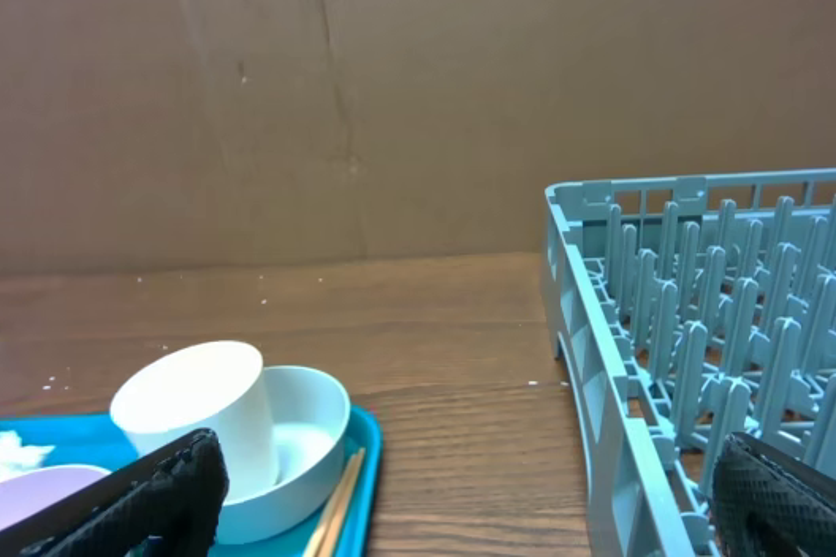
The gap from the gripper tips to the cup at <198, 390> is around twenty-three centimetres.
